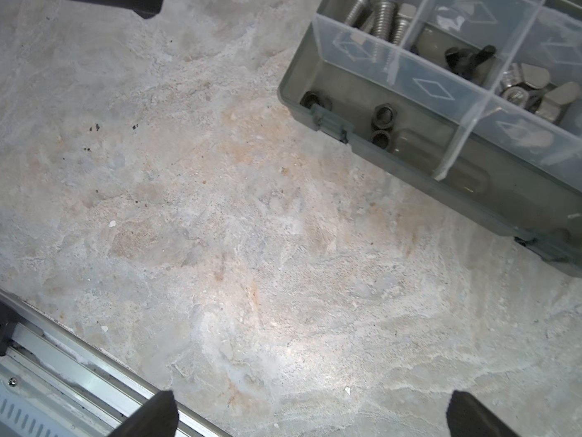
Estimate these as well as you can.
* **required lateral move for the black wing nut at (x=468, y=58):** Right.
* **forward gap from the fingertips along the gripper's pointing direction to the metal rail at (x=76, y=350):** 17.8 cm.
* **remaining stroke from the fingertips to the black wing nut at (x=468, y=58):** 22.8 cm.
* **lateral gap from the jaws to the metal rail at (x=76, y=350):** Left: 26.6 cm.
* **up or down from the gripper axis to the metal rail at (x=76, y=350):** Down.
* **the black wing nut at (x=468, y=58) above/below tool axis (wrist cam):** Up: 11.7 cm.
